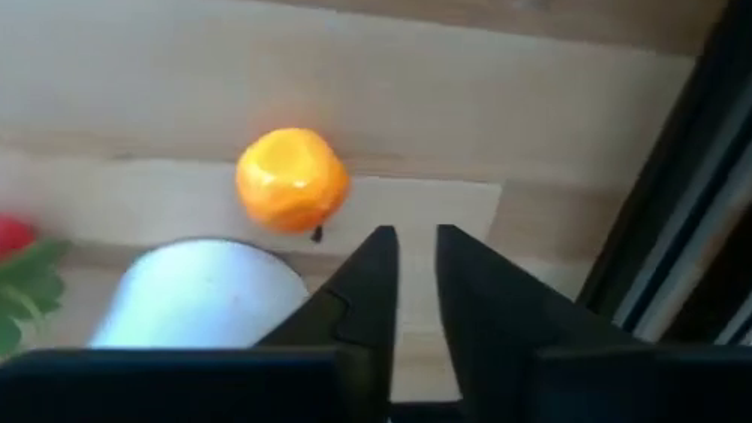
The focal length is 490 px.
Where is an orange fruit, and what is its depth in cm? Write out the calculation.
Position in the image: (292, 178)
Opposite edges: (236, 181), (349, 181)
Size in pixels = 349 - 236 = 113 px
Real size ~ 3.2 cm
Depth = focal length * real size / size in pixels = 490 * 3.2 / 113 = 13.9 cm
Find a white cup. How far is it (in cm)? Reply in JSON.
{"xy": [200, 297], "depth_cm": 15.0}
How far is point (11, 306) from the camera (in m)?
0.144
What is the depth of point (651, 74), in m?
0.160
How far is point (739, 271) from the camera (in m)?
0.197
